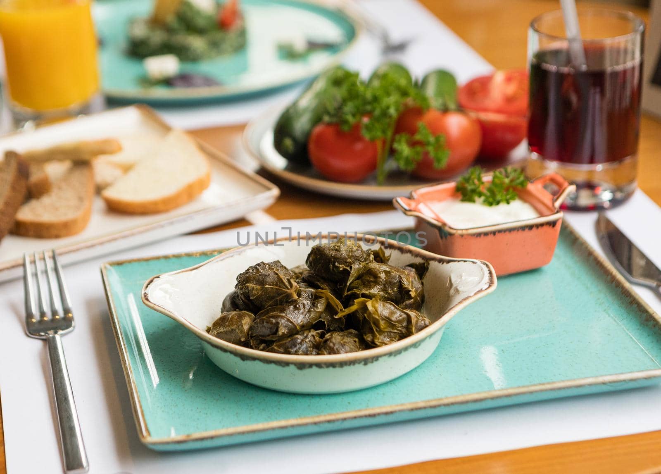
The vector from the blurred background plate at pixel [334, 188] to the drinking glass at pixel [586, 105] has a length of 18.3 cm.
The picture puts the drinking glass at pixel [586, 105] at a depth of 75.8 cm.
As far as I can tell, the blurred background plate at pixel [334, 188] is 80.5 cm from the camera.
